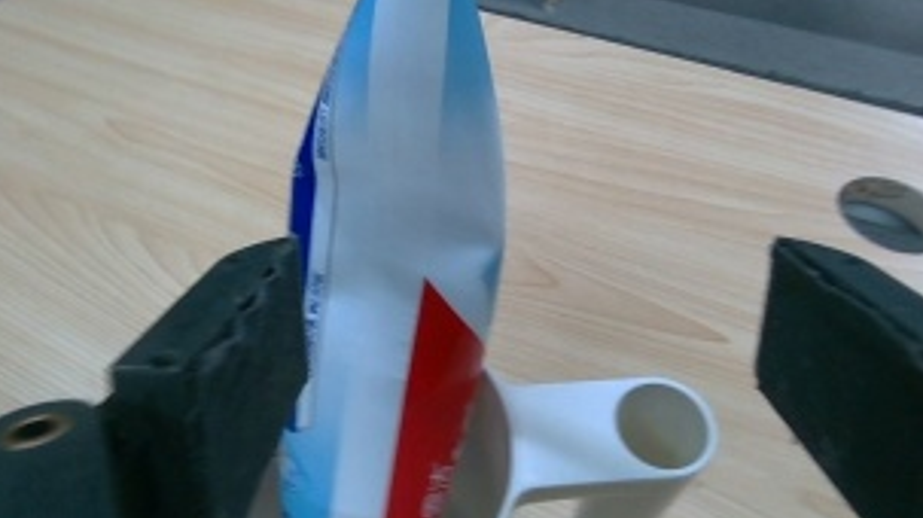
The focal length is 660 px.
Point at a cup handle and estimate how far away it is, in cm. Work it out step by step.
Location: (613, 440)
Edge pixels: (514, 484), (691, 476)
Size in pixels = sqrt((691 - 514)^2 + (484 - 476)^2) = 177 px
Actual size ≈ 3.5 cm
Distance from the camera = focal length * actual size / size in pixels = 660 * 3.5 / 177 = 13.1 cm
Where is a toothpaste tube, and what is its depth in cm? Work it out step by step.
Location: (400, 166)
Edge pixels: (298, 233), (501, 241)
Size in pixels = sqrt((501 - 298)^2 + (241 - 233)^2) = 203 px
Actual size ≈ 3.4 cm
Distance from the camera = focal length * actual size / size in pixels = 660 * 3.4 / 203 = 11.1 cm
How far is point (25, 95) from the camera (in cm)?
36.7
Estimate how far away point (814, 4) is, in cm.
157.5
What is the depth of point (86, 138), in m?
0.34
